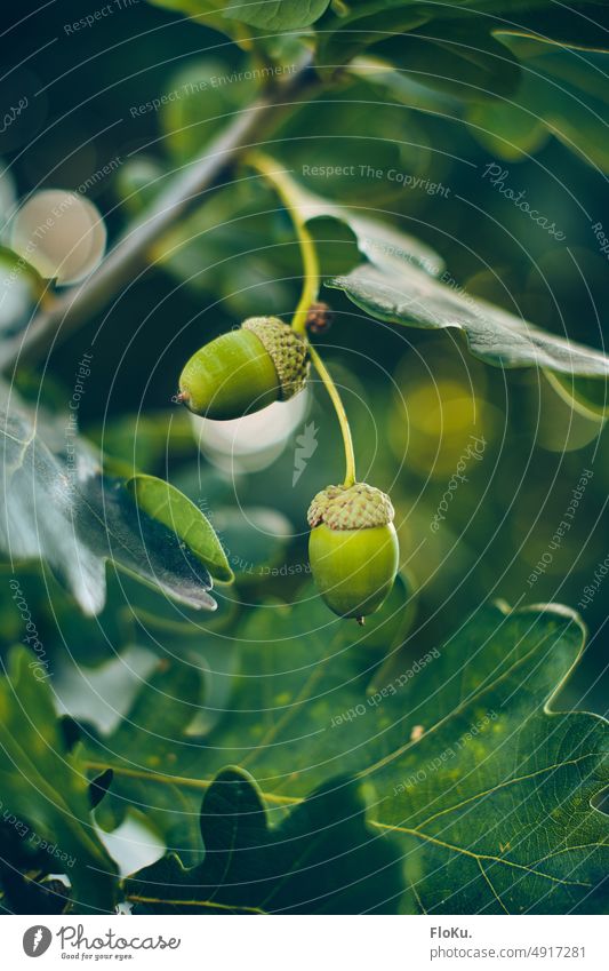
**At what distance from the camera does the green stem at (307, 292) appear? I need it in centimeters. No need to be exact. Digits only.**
24

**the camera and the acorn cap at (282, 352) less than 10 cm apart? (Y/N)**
N.

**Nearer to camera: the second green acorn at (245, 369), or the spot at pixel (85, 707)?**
second green acorn at (245, 369)

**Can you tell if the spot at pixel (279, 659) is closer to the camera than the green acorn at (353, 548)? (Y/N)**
N.

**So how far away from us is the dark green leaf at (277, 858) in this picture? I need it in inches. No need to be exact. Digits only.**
10

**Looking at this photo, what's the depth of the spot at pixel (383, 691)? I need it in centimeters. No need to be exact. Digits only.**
27

